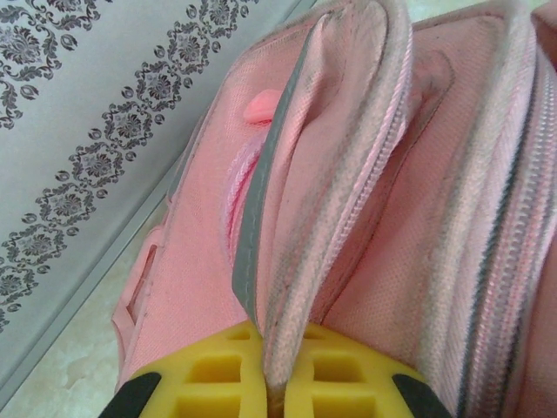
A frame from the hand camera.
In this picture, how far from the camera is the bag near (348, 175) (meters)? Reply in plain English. The bag near (348, 175) has a depth from the camera of 0.066 meters.
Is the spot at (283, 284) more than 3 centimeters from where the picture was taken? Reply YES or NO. YES
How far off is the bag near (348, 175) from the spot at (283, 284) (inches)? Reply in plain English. The bag near (348, 175) lies at a distance from the spot at (283, 284) of about 1.0 inches.
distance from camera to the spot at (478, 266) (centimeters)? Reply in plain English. From where the picture was taken, the spot at (478, 266) is about 6.9 centimeters away.
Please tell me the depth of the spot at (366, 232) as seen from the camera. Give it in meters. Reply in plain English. The range from the camera to the spot at (366, 232) is 0.086 meters.
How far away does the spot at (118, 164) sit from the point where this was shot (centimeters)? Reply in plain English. The distance from the camera to the spot at (118, 164) is 42.6 centimeters.
